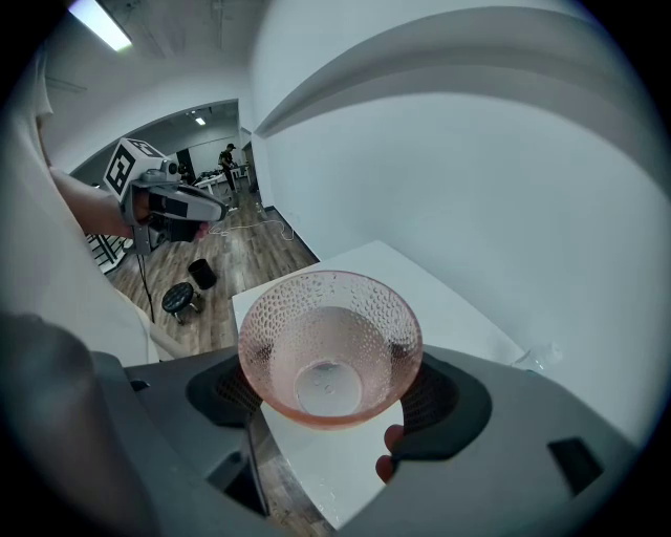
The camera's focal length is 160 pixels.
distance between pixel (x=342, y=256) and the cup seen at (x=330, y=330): 514 millimeters
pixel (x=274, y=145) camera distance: 1854 millimeters
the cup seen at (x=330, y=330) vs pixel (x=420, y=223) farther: Pixel (x=420, y=223)
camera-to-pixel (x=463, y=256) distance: 417 millimeters
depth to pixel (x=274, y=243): 2128 millimeters
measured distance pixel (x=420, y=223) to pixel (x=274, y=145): 2334 millimeters
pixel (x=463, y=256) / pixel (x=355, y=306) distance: 516 millimeters
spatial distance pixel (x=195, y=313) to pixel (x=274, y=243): 1286 millimeters
